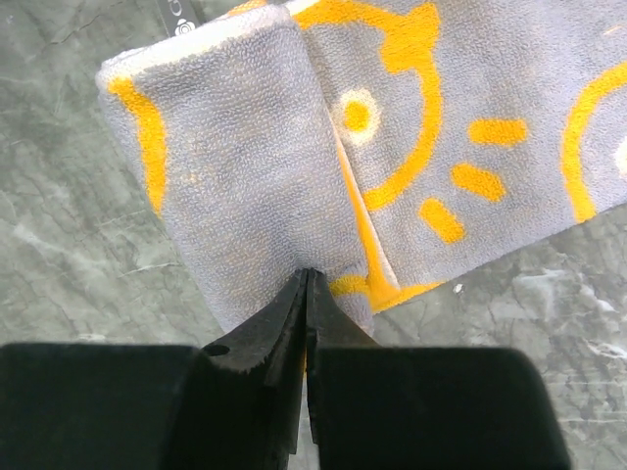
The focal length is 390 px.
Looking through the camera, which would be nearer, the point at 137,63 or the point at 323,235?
the point at 137,63

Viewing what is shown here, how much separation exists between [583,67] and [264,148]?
12.3 centimetres

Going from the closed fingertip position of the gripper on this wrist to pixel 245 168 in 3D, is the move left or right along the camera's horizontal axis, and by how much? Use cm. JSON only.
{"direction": "left", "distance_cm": 1.9}

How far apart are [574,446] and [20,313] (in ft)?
0.854

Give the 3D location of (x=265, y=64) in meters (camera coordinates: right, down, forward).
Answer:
(-0.017, -0.051, 0.115)

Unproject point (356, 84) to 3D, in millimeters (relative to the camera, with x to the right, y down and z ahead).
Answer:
(13, -55, 143)

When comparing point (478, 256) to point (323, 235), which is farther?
point (478, 256)

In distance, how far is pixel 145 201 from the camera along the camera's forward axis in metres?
0.158

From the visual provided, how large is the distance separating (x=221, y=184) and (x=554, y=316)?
0.151 meters

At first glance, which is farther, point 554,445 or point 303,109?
point 303,109

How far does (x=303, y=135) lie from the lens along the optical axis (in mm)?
124

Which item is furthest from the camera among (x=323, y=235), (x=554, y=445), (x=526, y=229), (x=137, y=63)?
(x=526, y=229)

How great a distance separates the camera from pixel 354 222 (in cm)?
13.8

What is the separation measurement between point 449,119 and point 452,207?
0.033m

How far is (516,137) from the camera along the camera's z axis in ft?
0.477

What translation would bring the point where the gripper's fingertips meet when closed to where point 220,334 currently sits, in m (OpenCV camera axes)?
(-0.039, 0.026, 0.020)

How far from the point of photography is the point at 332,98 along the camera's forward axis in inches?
5.65

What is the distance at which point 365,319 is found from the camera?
0.473ft

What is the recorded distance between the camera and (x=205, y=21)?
146 mm

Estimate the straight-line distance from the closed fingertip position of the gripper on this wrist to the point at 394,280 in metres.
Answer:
0.035

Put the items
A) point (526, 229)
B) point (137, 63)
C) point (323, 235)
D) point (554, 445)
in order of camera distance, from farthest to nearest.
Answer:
point (526, 229), point (323, 235), point (137, 63), point (554, 445)

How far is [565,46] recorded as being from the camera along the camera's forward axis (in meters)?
0.140

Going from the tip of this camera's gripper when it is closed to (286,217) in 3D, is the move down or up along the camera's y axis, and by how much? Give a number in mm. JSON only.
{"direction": "up", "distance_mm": 24}

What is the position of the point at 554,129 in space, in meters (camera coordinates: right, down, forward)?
(0.089, -0.039, 0.146)

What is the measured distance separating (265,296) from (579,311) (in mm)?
137

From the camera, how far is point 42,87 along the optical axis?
0.493ft

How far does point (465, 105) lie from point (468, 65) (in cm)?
1.4
